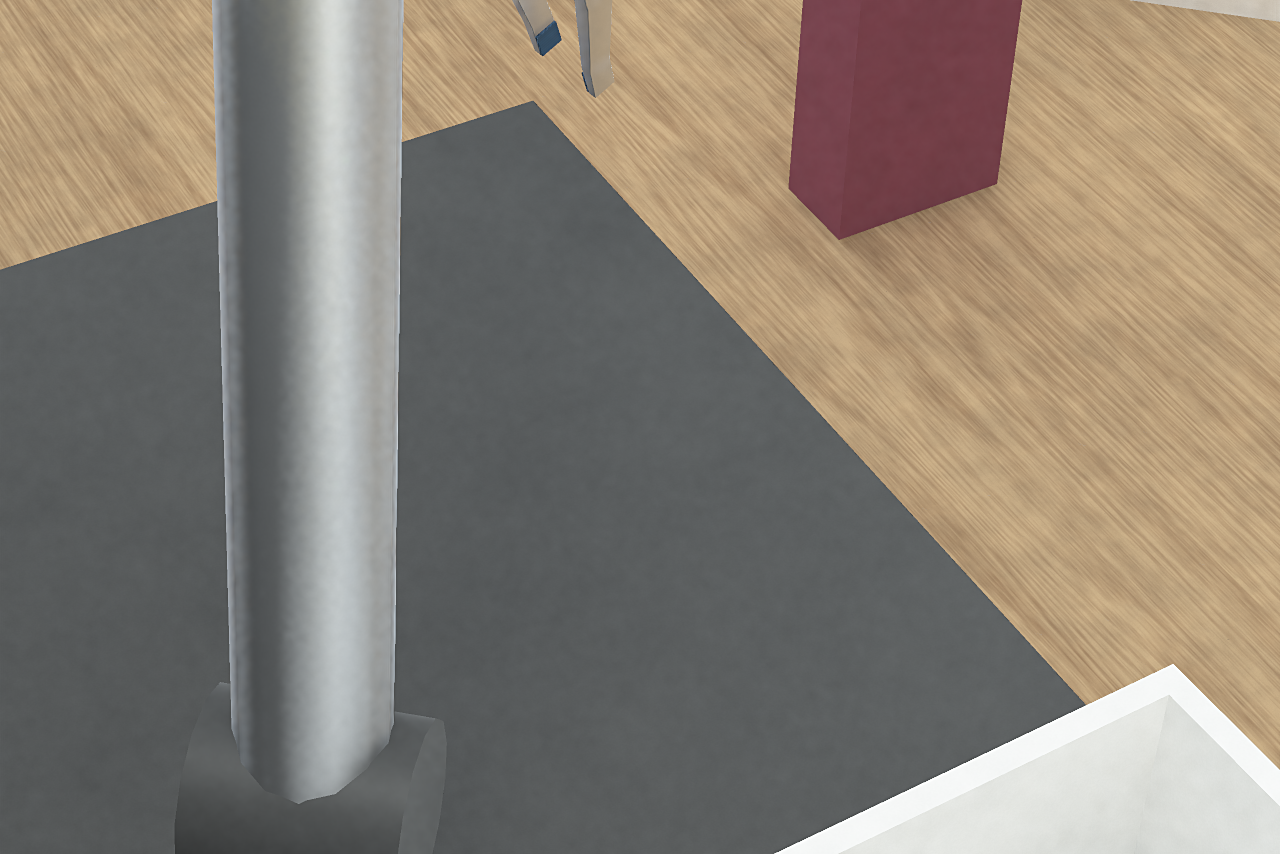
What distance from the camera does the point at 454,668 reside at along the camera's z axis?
1411 millimetres

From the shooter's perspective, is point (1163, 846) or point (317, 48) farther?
point (1163, 846)

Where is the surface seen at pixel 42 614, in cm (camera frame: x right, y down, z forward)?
(-29.1, 9.1, 143.0)

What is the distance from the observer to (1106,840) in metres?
1.16

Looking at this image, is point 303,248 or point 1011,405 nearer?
point 303,248

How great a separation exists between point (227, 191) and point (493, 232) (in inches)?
27.66

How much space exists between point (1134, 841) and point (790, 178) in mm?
1940

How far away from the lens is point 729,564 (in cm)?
146.8

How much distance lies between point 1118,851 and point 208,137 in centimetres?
211.1

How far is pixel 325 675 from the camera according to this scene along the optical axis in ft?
3.46

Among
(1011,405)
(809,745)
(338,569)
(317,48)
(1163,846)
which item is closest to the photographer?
(317,48)

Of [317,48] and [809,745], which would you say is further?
[809,745]

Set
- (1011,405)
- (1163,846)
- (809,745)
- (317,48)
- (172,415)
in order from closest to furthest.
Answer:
(317,48) < (1163,846) < (809,745) < (172,415) < (1011,405)

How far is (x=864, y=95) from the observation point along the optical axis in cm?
289.9

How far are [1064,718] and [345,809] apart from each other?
27.1 centimetres

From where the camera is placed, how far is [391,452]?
1025 mm

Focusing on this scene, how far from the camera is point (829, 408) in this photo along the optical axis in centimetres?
282.7

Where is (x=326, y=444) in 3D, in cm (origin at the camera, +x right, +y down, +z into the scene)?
(-10.7, 0.6, 99.9)

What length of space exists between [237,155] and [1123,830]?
1.501 feet

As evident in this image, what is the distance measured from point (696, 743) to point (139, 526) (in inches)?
12.24

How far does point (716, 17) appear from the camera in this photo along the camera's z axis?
3309mm

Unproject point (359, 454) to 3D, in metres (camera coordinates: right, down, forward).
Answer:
(-0.096, 0.009, 1.008)

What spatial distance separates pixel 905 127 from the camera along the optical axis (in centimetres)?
295.9
